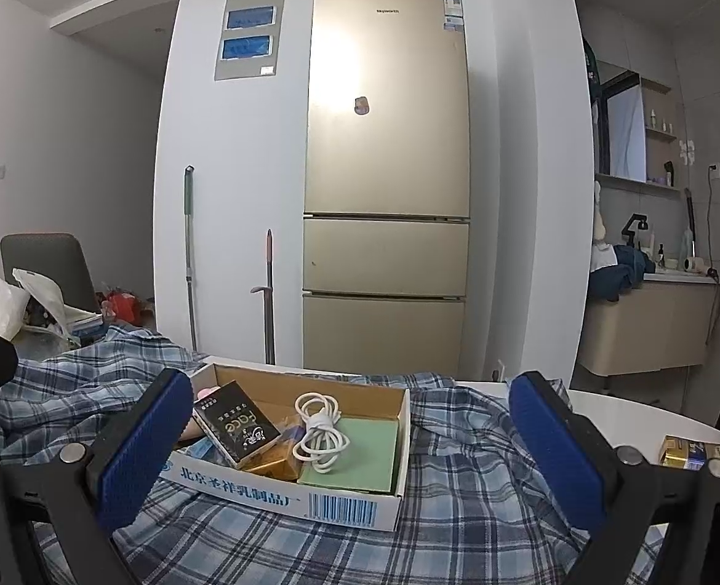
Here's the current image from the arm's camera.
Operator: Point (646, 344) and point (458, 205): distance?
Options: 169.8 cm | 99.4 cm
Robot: 99.4 cm
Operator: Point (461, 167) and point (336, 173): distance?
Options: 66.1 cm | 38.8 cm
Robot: 38.8 cm
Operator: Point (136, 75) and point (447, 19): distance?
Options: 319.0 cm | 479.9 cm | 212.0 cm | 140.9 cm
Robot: 319.0 cm
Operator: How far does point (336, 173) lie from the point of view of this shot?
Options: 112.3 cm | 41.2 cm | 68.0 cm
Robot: 112.3 cm
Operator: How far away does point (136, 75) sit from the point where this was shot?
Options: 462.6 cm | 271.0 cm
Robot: 271.0 cm
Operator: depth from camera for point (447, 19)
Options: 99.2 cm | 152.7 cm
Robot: 99.2 cm
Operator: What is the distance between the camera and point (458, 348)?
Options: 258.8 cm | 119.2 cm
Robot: 119.2 cm
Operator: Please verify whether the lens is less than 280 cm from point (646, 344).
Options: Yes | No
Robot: Yes
